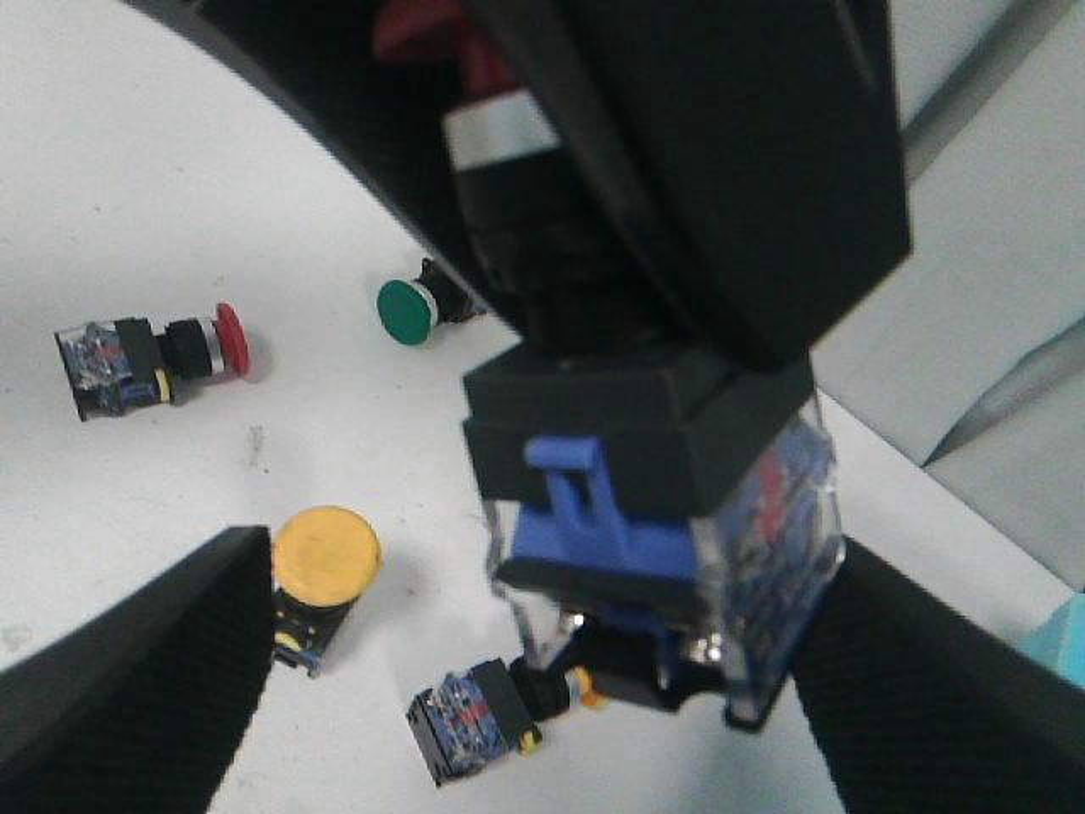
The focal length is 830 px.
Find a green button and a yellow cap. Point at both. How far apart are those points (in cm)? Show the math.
Green button: at (409, 317), depth ≈ 46.6 cm
Yellow cap: at (326, 555), depth ≈ 30.1 cm
Difference in the image plane ≈ 9.9 cm
Depth difference = 46.6 - 30.1 = 16.5 cm
Distance = √(difference in the image plane² + depth difference²) = √(9.9² + 16.5²) = 19.2 cm
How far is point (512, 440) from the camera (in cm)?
7.5
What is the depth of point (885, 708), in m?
0.09
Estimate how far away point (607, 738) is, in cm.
37.6
